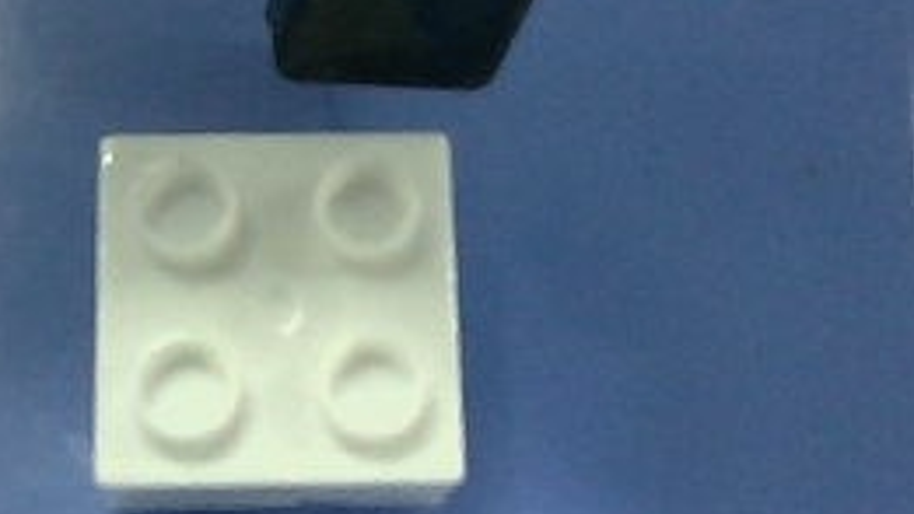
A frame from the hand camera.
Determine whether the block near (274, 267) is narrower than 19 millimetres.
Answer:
no
